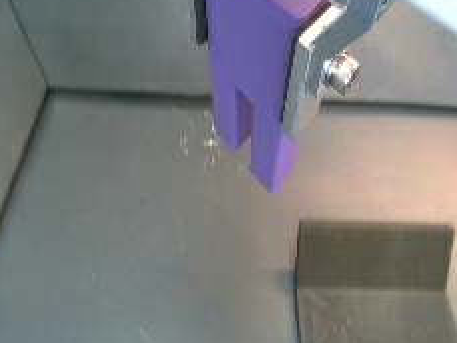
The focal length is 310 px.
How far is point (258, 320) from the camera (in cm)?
23.6
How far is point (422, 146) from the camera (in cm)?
31.8
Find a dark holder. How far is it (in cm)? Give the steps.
Position in the image: (372, 300)
Edge pixels: (298, 303), (448, 303)
Size in pixels = 448 − 298 = 150 px
Physical size ≈ 11.7 cm
Depth = focal length × physical size / size in pixels = 310 × 11.7 / 150 = 24.2 cm
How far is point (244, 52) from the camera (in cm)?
14.8
